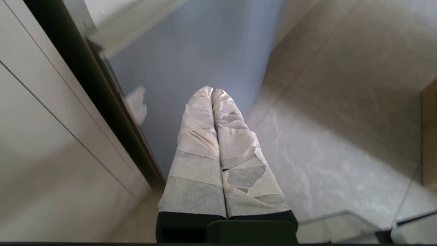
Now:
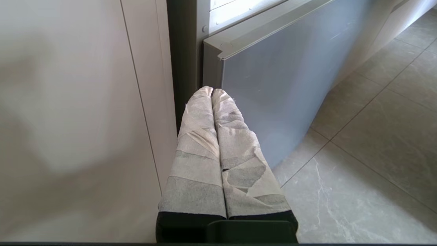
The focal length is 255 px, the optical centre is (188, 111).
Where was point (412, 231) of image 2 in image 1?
[358, 161]
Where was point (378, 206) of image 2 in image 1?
[330, 145]
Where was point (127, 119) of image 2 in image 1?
[30, 130]
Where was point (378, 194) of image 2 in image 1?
[331, 133]
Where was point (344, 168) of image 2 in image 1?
[300, 114]
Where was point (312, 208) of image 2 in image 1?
[271, 157]
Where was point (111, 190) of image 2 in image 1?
[47, 191]
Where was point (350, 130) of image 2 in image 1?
[306, 75]
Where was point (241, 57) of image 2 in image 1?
[127, 51]
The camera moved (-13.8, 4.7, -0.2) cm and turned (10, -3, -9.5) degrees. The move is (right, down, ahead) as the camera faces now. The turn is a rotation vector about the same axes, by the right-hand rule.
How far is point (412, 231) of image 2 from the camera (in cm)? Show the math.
In image 1: (358, 161)
Lens distortion: small
Without the rotation = (358, 161) rotated by (-10, 3, 9.5) degrees = (374, 244)
Shift in x = 374 - 412 = -38 px
Pixels from centre = 374 - 188 = 186 px
Depth = (focal length · move right - pixels from centre · move ahead) / shift = (255 · (-13.8) - 186 · (-0.2)) / (-38) = (-3519 - (-37.2)) / (-38) = -3481.8 / (-38) = 91.6 cm
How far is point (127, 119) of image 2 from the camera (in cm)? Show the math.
In image 1: (30, 130)
Lens distortion: small
Without the rotation = (30, 130) rotated by (-10, 3, 9.5) degrees = (40, 149)
Shift in x = 40 - 127 = -87 px
Pixels from centre = 40 - 188 = -148 px
Depth = (focal length · move right - pixels from centre · move ahead) / shift = (255 · (-13.8) - (-148) · (-0.2)) / (-87) = (-3519 - 29.6) / (-87) = -3548.6 / (-87) = 40.8 cm
